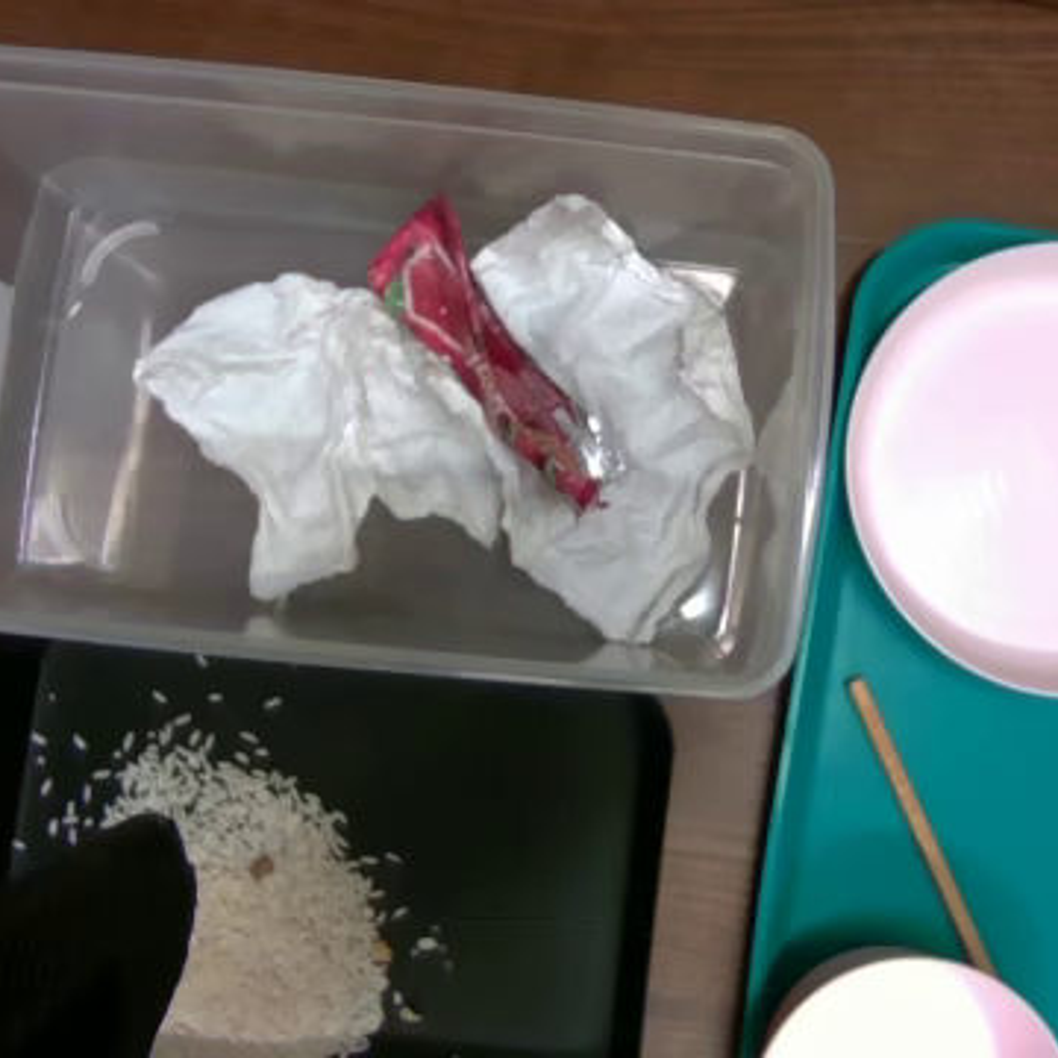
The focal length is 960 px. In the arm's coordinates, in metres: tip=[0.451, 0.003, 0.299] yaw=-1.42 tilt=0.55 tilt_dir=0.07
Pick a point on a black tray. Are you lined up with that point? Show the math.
Black tray: at (533, 853)
Spot straight below the gripper: (613, 684)
Gap right in the picture ≈ -0.032 m
Gap up in the picture ≈ -0.069 m
Picture right, in the arm's axes = (cos(yaw), sin(yaw)) = (cos(-1.42), sin(-1.42)) = (0.150, -0.989)
Picture up, in the arm's axes = (-sin(yaw), cos(yaw)) = (0.989, 0.150)
Move = gap right × picture right + gap up × picture up = -0.032 × (0.150, -0.989) + (-0.069) × (0.989, 0.150) = (-0.073, 0.021) m
New position = tip + move = (0.451, 0.003) + (-0.073, 0.021) = (0.378, 0.024) m
Length of the move = √((-0.073)² + 0.021²) = 0.076 m
Lined up (within 0.02 m)? 0.076 ≥ 0.02, so no
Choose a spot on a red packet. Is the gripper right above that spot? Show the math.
Red packet: at (492, 351)
Spot straight below the gripper: (613, 684)
Gap right in the picture ≈ -0.048 m
Gap up in the picture ≈ 0.128 m
Picture right, in the arm's axes = (cos(yaw), sin(yaw)) = (cos(-1.42), sin(-1.42)) = (0.150, -0.989)
Picture up, in the arm's axes = (-sin(yaw), cos(yaw)) = (0.989, 0.150)
Move = gap right × picture right + gap up × picture up = -0.048 × (0.150, -0.989) + 0.128 × (0.989, 0.150) = (0.119, 0.067) m
New position = tip + move = (0.451, 0.003) + (0.119, 0.067) = (0.570, 0.070) m
Length of the move = √(0.119² + 0.067²) = 0.137 m
Lined up (within 0.02 m)? 0.137 ≥ 0.02, so no
